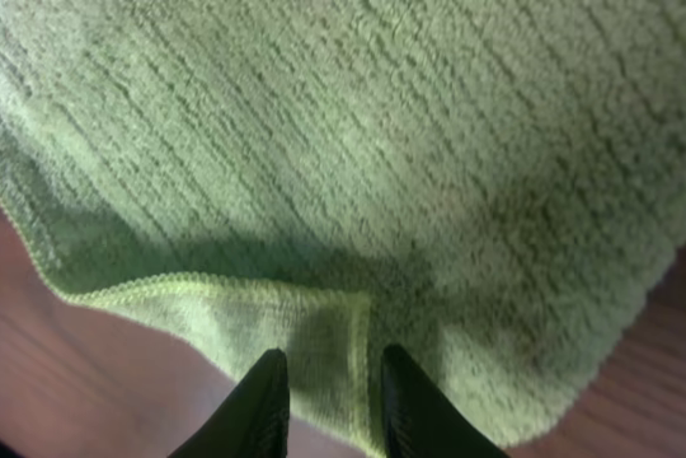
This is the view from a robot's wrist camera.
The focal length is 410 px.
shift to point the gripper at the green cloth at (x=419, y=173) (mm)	20 to the right / 44 up
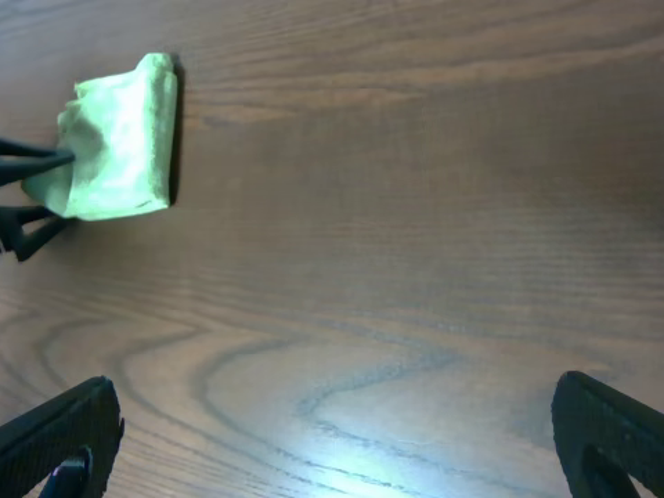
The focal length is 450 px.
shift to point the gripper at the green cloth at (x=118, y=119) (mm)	211 to the left / 2 up
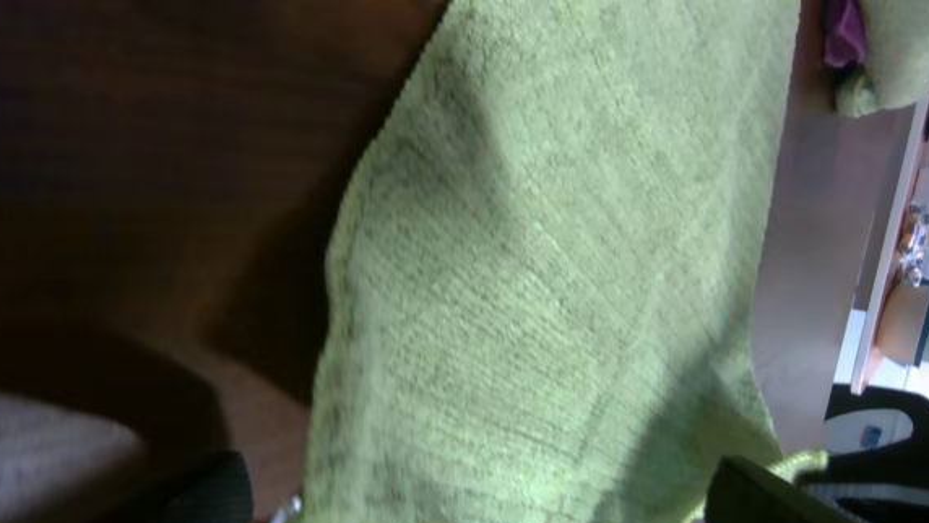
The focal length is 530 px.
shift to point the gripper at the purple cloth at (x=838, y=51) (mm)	253 to the right / 64 up
